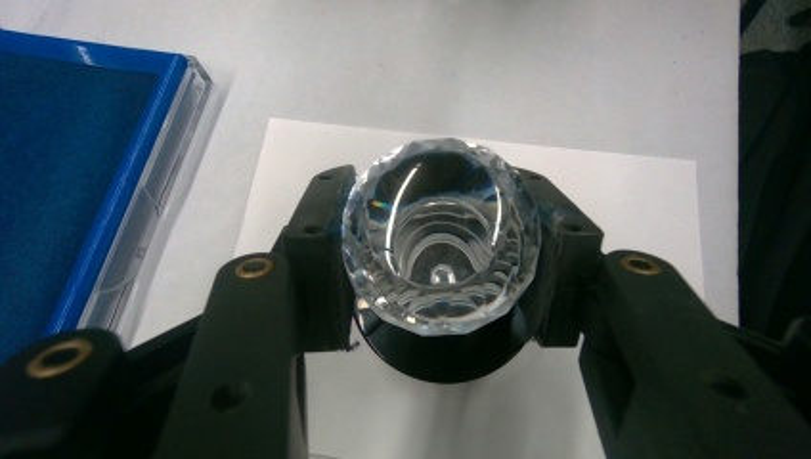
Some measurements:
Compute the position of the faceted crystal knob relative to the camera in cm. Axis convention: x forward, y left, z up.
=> 9.9, -0.9, -0.1
